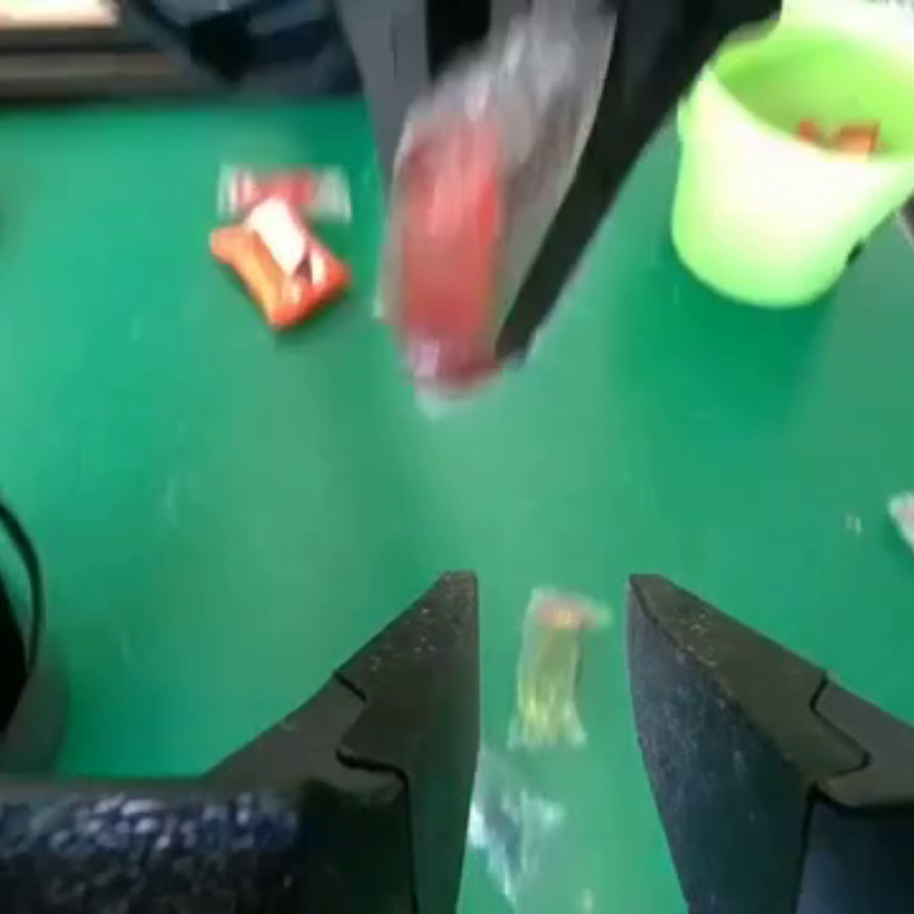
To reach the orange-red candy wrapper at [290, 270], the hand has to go left.
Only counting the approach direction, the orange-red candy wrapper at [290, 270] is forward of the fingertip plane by 360 millimetres.
